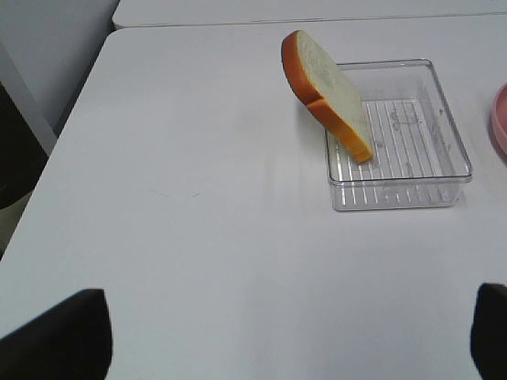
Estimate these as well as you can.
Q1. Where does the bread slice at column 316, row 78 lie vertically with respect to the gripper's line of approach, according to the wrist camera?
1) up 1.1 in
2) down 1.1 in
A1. 1) up 1.1 in

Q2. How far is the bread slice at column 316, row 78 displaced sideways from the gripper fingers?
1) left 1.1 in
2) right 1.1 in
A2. 2) right 1.1 in

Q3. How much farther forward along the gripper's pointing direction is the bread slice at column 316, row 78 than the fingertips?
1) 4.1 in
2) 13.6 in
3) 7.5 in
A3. 2) 13.6 in

